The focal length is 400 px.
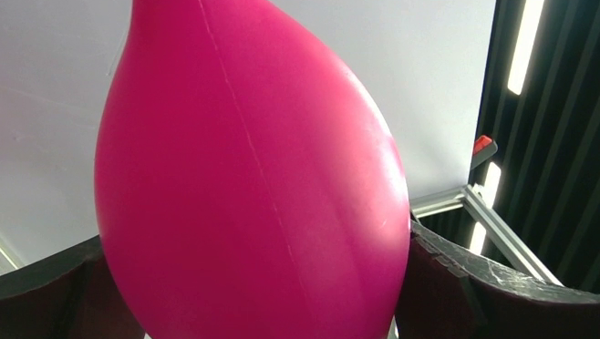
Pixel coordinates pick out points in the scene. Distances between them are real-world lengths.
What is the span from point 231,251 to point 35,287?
3.5 centimetres

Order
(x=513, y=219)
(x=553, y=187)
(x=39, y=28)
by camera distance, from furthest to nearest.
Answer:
(x=513, y=219) → (x=553, y=187) → (x=39, y=28)

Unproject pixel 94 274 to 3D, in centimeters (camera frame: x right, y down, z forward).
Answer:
(-4.6, 2.4, 8.6)

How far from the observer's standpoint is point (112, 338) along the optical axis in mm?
95

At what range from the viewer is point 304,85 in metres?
0.074

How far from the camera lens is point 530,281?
0.259 feet

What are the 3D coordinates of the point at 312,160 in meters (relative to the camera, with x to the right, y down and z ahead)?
(0.002, -0.002, 0.074)

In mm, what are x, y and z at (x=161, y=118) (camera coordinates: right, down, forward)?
(-25, -9, 71)

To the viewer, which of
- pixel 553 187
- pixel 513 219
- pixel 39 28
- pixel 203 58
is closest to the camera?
pixel 203 58

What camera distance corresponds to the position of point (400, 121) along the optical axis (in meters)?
0.747

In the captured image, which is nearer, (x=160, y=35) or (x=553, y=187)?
(x=160, y=35)

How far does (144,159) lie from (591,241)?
8.051ft

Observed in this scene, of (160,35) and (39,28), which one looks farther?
(39,28)

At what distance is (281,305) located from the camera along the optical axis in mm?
78

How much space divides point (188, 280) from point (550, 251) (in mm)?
2707

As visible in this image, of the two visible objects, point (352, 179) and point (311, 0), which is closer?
point (352, 179)

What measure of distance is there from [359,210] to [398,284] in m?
0.028

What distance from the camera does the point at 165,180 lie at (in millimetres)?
73

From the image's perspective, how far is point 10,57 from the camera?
51.3cm

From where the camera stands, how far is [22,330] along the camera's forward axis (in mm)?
60

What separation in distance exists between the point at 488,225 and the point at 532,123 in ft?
5.704

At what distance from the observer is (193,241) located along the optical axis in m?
0.075
